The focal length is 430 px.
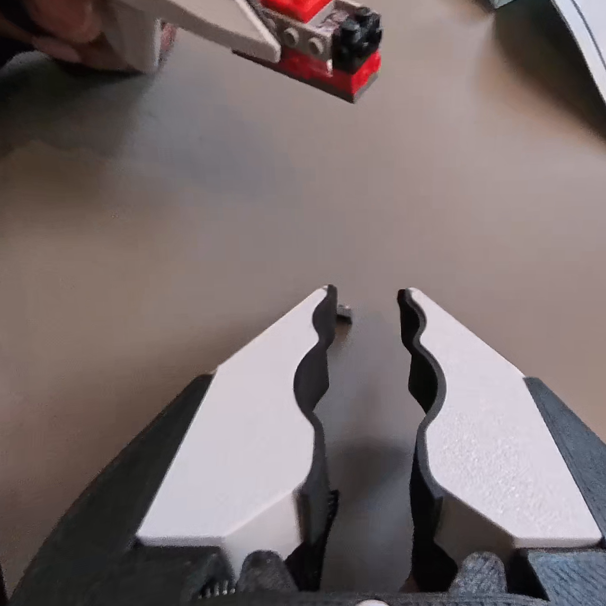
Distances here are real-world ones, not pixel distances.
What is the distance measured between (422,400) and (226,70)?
0.201m

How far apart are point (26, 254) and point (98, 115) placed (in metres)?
0.078

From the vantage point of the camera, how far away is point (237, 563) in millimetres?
64

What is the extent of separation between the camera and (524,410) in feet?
0.262

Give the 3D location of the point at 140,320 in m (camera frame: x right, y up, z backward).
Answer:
(-0.064, -0.008, -0.191)

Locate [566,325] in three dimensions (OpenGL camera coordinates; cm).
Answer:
(10.0, -0.8, -14.6)

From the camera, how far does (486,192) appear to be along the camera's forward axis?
174 mm

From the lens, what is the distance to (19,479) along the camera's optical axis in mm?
177

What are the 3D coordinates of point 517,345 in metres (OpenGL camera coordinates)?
(0.081, -0.016, -0.148)

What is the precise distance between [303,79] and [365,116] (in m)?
0.065

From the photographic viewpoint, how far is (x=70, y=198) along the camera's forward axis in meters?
0.225

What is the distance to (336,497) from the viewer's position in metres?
0.144

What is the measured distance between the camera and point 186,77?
0.237m

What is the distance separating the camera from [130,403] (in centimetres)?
17.8

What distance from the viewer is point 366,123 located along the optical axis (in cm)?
20.2
